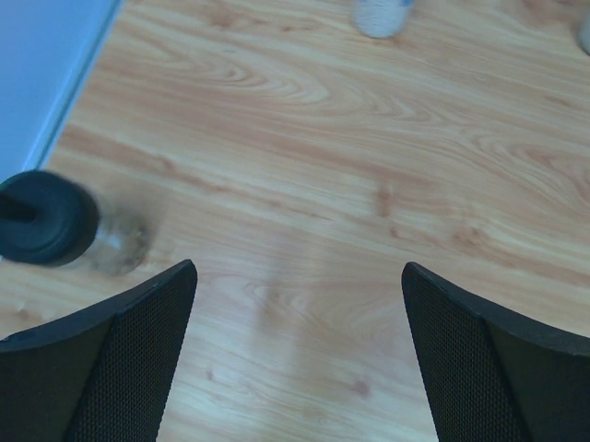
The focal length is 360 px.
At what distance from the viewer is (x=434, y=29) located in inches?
15.06

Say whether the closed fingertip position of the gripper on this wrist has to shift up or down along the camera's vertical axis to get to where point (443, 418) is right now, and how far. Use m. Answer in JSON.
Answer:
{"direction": "down", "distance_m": 0.038}

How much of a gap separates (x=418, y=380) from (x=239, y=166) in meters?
0.254

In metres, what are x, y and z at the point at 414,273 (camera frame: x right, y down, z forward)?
(0.043, 0.019, 0.135)

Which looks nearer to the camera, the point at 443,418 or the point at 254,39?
the point at 443,418

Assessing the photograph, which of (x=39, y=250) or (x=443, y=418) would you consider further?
(x=39, y=250)

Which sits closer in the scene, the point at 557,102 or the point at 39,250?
the point at 39,250

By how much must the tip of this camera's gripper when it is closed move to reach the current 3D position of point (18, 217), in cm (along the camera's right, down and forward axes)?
(-16.6, -2.4, 6.1)

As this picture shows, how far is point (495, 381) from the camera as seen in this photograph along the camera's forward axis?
7.9 centimetres

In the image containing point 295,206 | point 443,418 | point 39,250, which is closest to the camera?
point 443,418

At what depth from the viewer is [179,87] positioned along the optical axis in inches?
14.28

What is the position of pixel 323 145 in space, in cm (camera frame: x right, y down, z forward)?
(2.1, -7.6, 35.3)

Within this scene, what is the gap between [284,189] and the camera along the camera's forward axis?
13.50 inches

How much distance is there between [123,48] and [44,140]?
135mm

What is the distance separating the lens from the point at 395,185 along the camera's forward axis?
0.346 metres

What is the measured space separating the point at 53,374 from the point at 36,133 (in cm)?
42.2

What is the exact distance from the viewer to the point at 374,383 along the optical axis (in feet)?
1.014

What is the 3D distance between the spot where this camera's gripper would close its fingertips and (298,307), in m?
0.180

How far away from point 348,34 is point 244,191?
20.2 centimetres

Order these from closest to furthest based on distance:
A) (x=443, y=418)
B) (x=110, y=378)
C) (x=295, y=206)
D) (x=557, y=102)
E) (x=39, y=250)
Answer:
(x=110, y=378), (x=443, y=418), (x=39, y=250), (x=295, y=206), (x=557, y=102)

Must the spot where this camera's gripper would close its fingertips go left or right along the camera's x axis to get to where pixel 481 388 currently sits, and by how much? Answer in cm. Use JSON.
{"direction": "right", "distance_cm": 4.4}

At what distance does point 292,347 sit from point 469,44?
359 millimetres

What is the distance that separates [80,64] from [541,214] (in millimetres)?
519

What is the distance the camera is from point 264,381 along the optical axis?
0.308m

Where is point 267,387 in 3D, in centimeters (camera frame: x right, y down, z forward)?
(-2.9, 14.0, 30.7)

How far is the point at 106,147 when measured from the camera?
348 mm

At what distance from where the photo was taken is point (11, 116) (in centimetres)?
35.9
